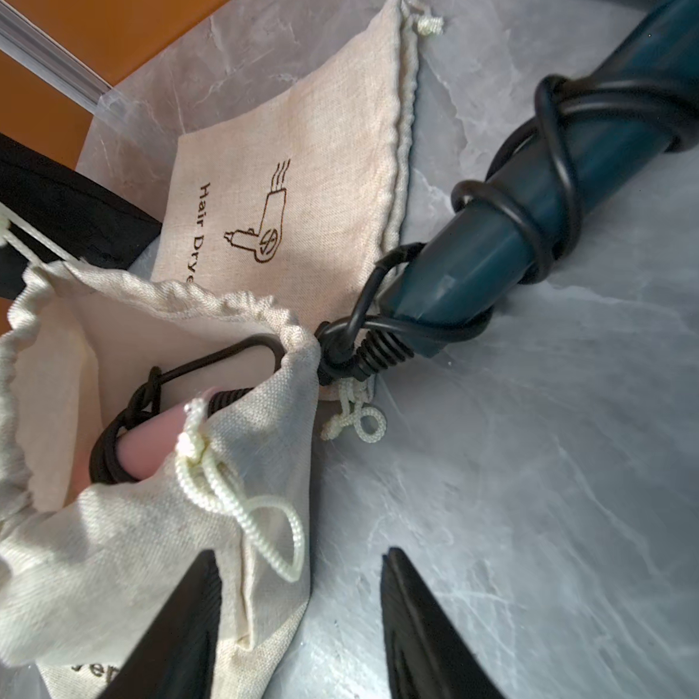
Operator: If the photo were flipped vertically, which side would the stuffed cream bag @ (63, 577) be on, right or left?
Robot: Left.
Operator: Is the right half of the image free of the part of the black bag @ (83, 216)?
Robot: Yes.
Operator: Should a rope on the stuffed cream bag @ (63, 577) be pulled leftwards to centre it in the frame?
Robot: No.
